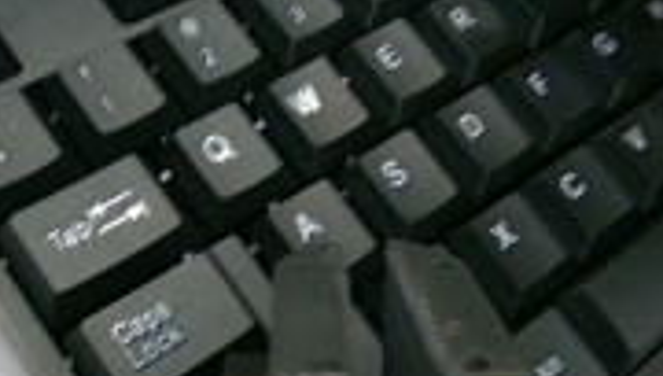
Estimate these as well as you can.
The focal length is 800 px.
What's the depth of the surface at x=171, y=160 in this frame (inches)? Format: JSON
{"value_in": 5.0}

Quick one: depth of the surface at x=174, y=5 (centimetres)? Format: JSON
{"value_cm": 14.4}

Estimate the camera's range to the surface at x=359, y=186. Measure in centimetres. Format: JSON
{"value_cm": 13.4}

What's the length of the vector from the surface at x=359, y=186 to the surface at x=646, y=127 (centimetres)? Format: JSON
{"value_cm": 6.0}

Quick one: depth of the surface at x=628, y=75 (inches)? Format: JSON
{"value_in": 6.3}

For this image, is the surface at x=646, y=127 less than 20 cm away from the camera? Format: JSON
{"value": true}

